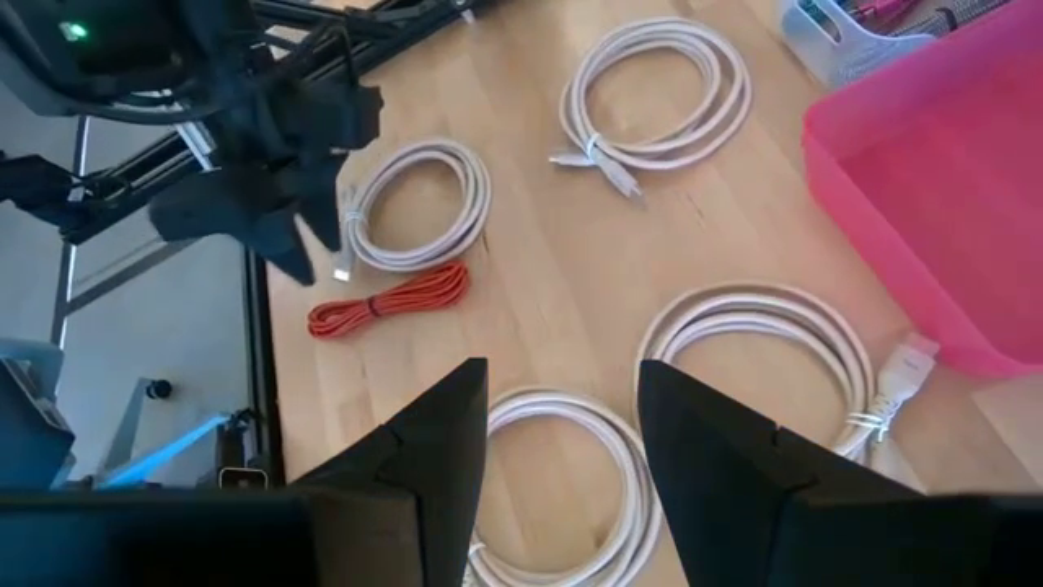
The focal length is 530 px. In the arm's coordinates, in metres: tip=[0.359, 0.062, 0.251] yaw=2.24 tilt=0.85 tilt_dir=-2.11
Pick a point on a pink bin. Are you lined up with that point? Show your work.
Pink bin: at (924, 137)
Spot straight below the gripper: (693, 478)
Offset right in the image ≈ 0.180 m
Offset up in the image ≈ 0.216 m
Image right, in the arm's axes = (cos(yaw), sin(yaw)) = (cos(2.24), sin(2.24)) = (-0.620, 0.784)
Image up, in the arm's axes = (-sin(yaw), cos(yaw)) = (-0.784, -0.620)
Move = offset right × image right + offset up × image up = 0.180 × (-0.620, 0.784) + 0.216 × (-0.784, -0.620) = (-0.281, 0.007) m
New position = tip + move = (0.359, 0.062) + (-0.281, 0.007) = (0.078, 0.069) m
Length of the move = √((-0.281)² + 0.007²) = 0.281 m
Lined up (within 0.02 m)? 0.281 ≥ 0.02, so no
